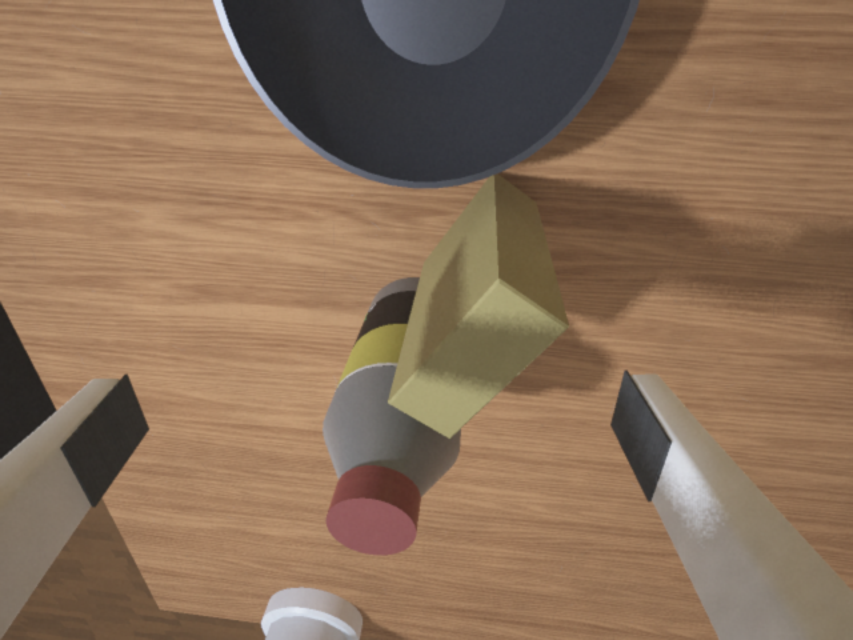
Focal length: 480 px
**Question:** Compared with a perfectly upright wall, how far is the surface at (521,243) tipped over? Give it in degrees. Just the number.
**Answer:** 0

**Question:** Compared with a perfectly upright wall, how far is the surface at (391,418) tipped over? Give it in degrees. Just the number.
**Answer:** 30

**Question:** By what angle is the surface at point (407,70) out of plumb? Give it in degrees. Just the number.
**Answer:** 46

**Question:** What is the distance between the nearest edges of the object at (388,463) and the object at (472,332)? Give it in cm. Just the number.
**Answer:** 0.5

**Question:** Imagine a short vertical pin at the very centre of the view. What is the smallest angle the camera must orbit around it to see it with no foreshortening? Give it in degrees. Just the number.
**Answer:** 57

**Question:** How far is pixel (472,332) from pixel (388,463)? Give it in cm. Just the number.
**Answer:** 5.8

